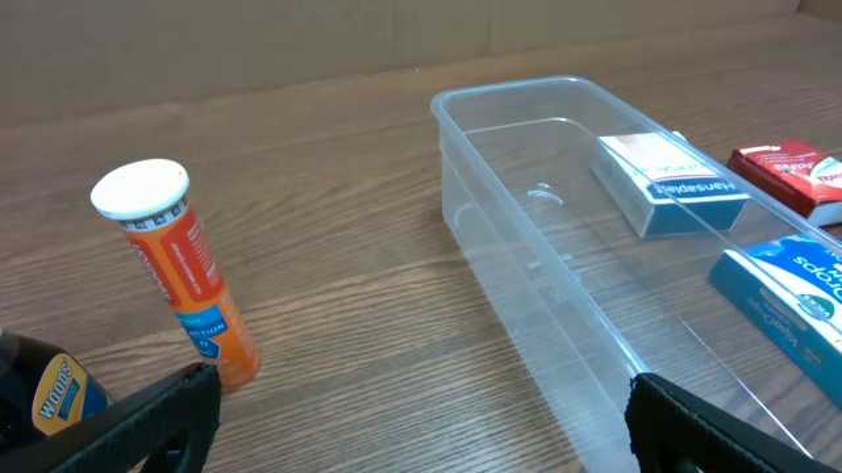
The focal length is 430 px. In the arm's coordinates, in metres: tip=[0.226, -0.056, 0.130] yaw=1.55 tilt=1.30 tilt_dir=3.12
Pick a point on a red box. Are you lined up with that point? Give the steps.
Red box: pixel (787, 168)
Going straight down, the gripper lands: below the image
Error right in the image ≈ 0.314 m
Error up in the image ≈ 0.265 m
Image right, in the arm's axes = (cos(yaw), sin(yaw)) = (cos(1.55), sin(1.55)) = (0.021, 1.000)
Image up, in the arm's axes = (-sin(yaw), cos(yaw)) = (-1.000, 0.021)
Move = error right · image right + error up · image up = 0.314 · (0.021, 1.000) + 0.265 · (-1.000, 0.021) = (-0.258, 0.320) m
Goal = tip + move = (0.226, -0.056) + (-0.258, 0.320) = (-0.032, 0.264) m
Length of the move = √((-0.258)² + 0.320²) = 0.411 m
Lined up (within 0.02 m)? 0.411 ≥ 0.02, so no
